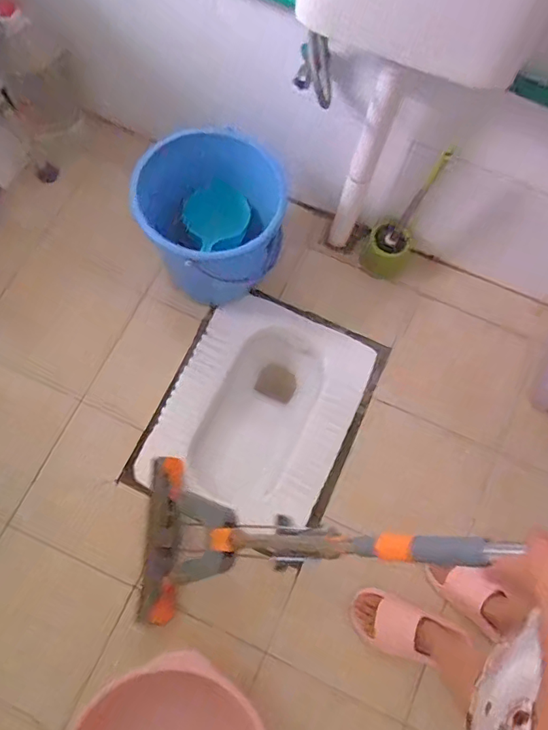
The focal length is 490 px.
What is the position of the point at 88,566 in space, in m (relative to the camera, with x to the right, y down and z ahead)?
(-0.407, 0.442, 1.034)

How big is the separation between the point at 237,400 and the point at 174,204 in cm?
47.8

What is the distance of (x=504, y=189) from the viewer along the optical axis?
3.520ft

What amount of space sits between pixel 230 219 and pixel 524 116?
1.997 feet

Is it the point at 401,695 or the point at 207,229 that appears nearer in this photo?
the point at 401,695

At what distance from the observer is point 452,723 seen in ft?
3.08

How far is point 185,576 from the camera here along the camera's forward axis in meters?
0.98

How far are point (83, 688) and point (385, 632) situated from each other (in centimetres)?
62.7

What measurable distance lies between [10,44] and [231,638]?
1.41m

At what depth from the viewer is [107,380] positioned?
115.8 centimetres

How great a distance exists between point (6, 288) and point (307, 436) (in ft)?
2.78

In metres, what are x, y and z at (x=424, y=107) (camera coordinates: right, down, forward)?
(0.265, -0.454, 0.919)

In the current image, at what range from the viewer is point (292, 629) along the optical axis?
3.271ft

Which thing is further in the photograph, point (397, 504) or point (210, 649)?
point (397, 504)

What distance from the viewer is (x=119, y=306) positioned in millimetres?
1265

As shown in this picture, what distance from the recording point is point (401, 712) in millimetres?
951

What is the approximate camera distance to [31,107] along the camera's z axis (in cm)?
124.5

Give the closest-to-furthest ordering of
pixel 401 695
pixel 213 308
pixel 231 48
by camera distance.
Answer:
pixel 401 695, pixel 231 48, pixel 213 308

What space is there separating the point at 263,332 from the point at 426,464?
1.722 ft

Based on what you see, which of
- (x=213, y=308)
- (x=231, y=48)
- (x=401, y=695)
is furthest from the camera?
(x=213, y=308)

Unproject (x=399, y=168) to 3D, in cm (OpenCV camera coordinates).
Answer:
(26.4, -41.2, 108.4)

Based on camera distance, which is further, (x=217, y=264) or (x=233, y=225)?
(x=233, y=225)

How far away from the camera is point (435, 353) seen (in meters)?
1.28
